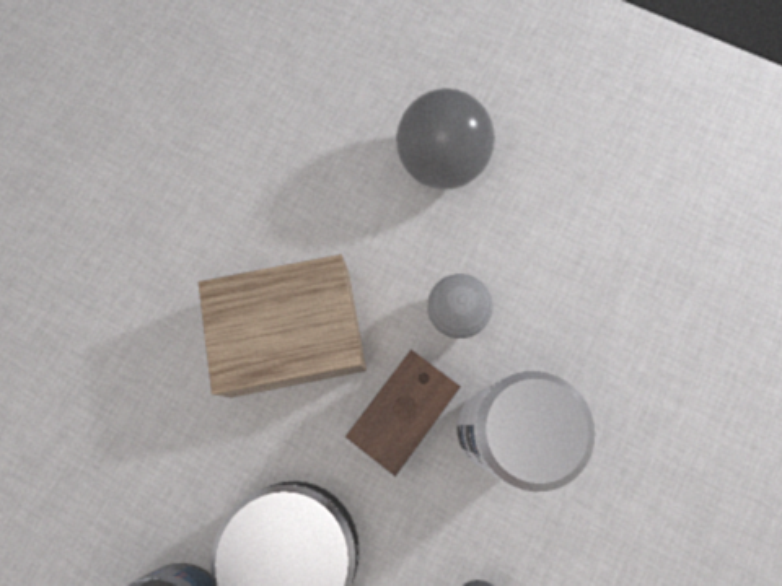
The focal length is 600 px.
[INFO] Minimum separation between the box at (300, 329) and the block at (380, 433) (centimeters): 1.8
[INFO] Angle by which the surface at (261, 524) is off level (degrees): 0
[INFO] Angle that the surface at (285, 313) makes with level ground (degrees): 0
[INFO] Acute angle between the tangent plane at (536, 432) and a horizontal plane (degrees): 0
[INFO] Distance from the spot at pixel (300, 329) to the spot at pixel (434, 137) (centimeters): 14.6
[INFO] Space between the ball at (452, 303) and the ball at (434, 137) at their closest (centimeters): 5.9
